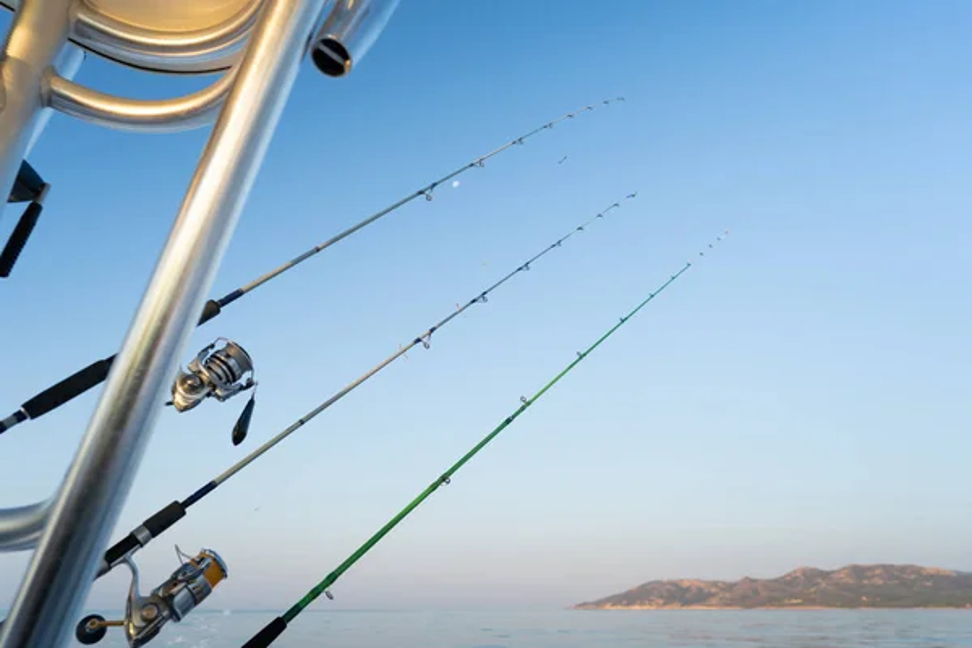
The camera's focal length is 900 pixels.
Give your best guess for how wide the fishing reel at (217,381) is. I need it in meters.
0.112 m
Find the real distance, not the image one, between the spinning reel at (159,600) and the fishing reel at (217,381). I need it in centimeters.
38.3 cm
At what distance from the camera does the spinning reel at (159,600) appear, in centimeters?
94.7 cm
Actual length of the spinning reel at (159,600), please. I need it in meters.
0.181 m
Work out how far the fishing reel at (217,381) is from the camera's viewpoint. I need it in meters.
1.266 m
